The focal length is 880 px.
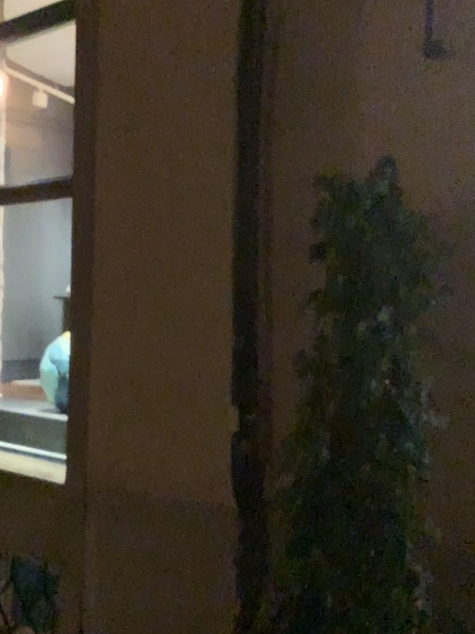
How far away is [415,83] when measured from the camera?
9.74ft

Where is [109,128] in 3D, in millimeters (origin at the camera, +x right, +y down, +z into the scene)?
(-552, -808, 3785)

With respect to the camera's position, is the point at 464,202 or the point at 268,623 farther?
the point at 464,202

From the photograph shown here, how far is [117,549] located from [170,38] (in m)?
2.13

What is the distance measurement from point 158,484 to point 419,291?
1.51m

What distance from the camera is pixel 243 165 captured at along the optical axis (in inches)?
133

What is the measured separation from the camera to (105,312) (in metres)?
3.78

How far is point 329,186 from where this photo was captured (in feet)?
8.73

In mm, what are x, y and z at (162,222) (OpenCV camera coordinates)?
(-307, -384, 3593)

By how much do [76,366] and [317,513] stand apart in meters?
1.59

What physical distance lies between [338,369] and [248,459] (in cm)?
81

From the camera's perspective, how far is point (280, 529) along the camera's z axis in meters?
2.63

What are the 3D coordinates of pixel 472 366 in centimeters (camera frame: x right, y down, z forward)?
(75, 16, 285)

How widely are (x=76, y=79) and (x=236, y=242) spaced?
115 centimetres

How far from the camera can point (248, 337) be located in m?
3.39

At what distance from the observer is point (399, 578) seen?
8.16ft

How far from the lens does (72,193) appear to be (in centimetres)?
394

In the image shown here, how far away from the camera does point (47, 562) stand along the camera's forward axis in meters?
3.99

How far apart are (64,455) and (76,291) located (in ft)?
2.41
